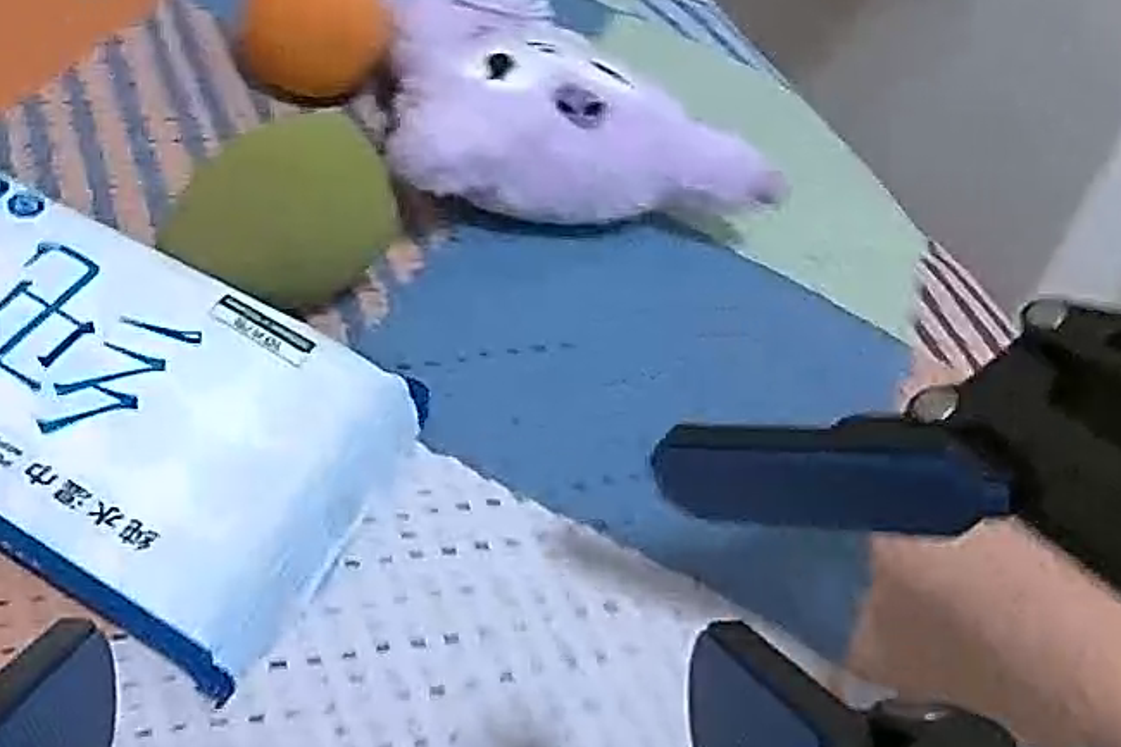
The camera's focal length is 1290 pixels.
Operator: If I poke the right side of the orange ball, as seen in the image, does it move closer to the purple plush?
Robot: no
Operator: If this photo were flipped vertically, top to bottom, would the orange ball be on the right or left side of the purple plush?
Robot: left
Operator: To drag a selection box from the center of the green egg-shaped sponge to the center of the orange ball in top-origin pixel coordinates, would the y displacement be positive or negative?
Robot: negative
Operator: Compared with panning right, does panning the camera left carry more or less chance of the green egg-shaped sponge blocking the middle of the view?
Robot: more
